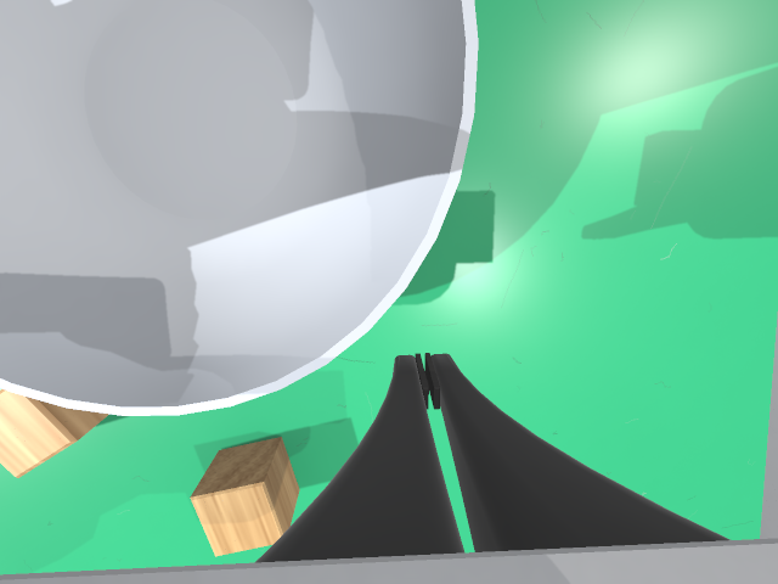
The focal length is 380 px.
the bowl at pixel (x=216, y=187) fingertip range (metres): 0.106
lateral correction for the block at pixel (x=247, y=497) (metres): 0.063 to the left
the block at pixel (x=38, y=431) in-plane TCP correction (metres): 0.136 to the left, then 0.044 down
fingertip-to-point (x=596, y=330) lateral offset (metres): 0.085 to the right
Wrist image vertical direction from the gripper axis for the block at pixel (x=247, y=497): down
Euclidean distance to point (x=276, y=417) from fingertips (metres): 0.107
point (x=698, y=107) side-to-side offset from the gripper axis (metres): 0.113 to the right
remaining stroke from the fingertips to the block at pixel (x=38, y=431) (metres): 0.036
